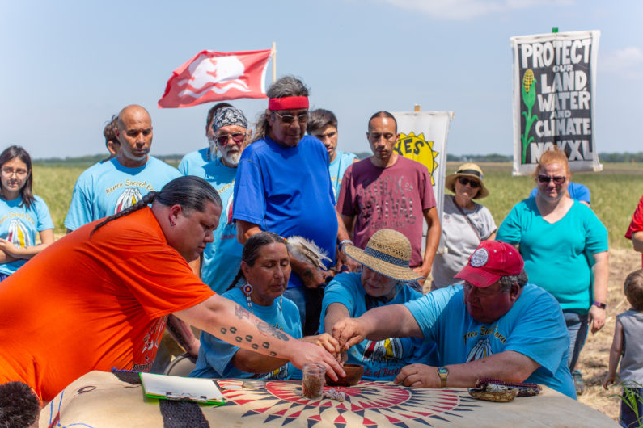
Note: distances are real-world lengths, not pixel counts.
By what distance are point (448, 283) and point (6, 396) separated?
5439mm

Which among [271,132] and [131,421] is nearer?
[131,421]

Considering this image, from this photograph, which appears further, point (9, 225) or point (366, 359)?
point (9, 225)

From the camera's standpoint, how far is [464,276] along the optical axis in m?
3.35

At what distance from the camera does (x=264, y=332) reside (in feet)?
9.39

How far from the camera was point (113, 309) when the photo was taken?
9.38 ft

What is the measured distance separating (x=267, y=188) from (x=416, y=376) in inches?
79.3

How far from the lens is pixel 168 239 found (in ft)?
9.62

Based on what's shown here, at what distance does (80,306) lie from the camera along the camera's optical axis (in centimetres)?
279

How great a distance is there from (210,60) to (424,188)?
4210mm

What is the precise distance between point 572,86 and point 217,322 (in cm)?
541

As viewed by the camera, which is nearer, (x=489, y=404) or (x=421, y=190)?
(x=489, y=404)

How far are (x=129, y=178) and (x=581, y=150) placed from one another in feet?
15.0

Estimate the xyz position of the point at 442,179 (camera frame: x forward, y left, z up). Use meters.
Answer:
(7.02, -1.36, 0.39)

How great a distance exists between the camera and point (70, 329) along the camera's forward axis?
2775 millimetres

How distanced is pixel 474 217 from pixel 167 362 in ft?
12.4

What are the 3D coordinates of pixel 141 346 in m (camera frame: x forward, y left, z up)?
(3.09, 0.90, -0.66)

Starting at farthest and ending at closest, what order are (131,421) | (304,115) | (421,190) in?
(421,190) > (304,115) > (131,421)

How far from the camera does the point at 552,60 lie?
6783 millimetres

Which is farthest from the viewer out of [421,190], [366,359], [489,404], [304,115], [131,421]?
[421,190]

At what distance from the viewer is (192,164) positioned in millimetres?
5780

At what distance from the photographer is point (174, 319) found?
12.4 feet

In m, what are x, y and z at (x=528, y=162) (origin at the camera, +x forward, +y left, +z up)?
(6.73, -2.25, 0.56)
